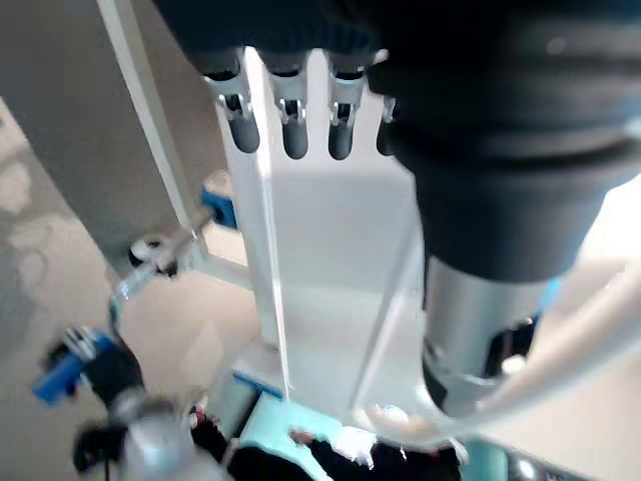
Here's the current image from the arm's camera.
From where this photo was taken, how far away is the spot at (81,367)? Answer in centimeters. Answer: 34.5 cm
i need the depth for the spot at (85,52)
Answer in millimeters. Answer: 479 mm
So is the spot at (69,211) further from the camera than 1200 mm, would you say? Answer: no
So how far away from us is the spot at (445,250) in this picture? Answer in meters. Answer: 0.070 m
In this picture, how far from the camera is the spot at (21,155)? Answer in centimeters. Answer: 45.5 cm
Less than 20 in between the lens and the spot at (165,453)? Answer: yes
